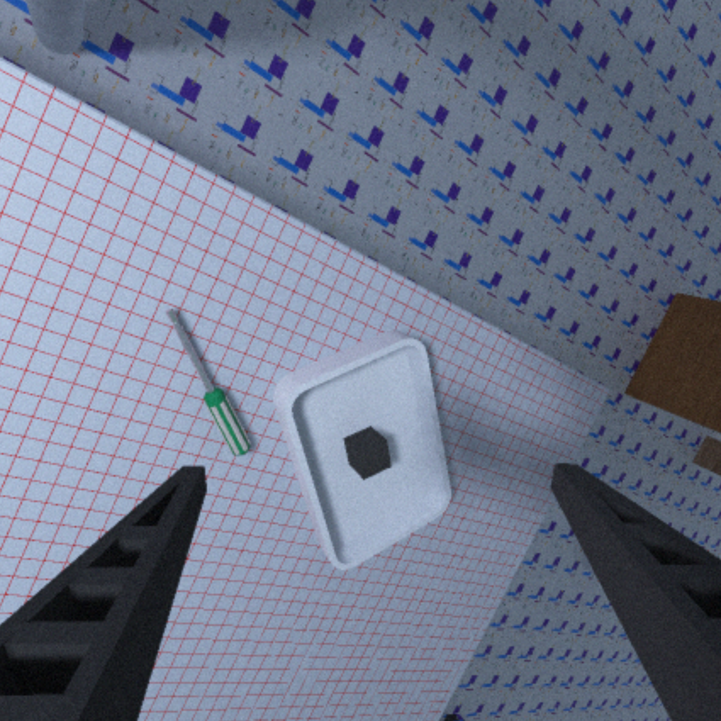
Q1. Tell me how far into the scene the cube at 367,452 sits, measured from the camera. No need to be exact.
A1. 47 centimeters.

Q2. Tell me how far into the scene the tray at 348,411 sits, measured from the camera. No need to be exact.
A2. 49 centimeters.

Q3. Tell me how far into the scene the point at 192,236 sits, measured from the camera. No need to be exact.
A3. 37 centimeters.

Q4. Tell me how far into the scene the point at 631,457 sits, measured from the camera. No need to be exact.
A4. 255 centimeters.

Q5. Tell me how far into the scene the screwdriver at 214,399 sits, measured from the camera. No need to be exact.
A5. 40 centimeters.

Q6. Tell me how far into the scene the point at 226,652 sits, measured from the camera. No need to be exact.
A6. 51 centimeters.

